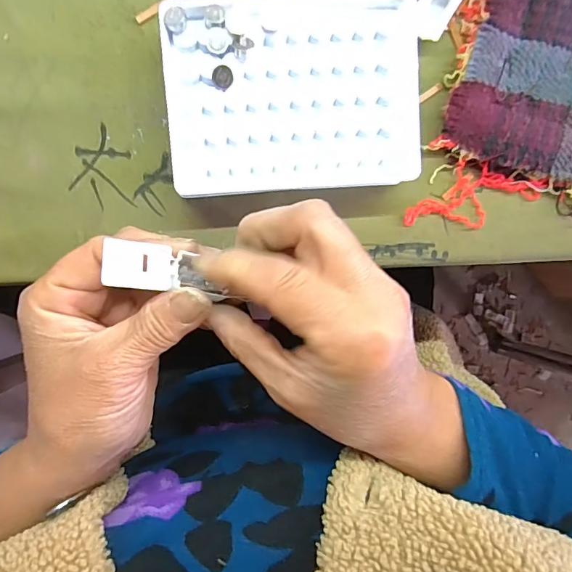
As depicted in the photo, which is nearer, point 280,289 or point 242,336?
point 280,289

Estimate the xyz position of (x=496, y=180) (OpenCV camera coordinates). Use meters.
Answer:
(0.122, -0.060, 0.273)

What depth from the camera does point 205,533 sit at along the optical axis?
0.203 meters

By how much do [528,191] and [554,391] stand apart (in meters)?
1.039

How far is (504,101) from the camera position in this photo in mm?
260

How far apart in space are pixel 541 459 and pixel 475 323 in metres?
0.897

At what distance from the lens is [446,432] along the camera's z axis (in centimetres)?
21.2

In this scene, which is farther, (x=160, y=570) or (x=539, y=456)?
(x=539, y=456)

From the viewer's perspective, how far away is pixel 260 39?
0.235 m

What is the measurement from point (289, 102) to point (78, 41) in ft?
0.405

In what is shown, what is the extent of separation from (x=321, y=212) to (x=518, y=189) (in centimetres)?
16.3

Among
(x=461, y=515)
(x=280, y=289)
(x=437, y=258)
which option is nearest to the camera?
(x=280, y=289)

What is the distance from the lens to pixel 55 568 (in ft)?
0.560

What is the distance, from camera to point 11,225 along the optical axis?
24.6cm

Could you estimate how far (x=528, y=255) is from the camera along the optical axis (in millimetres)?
283

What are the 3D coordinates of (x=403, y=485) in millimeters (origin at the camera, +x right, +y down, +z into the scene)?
(55, 96, 203)

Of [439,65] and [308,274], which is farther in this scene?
[439,65]

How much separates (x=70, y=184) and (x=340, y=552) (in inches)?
9.34

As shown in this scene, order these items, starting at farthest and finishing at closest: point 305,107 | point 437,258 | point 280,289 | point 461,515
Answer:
point 437,258 → point 305,107 → point 461,515 → point 280,289

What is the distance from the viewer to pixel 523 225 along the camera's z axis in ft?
0.917

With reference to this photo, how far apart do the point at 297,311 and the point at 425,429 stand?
96 mm

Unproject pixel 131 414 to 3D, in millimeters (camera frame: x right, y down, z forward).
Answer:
(-72, 60, 191)

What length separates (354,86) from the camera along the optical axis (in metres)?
0.242
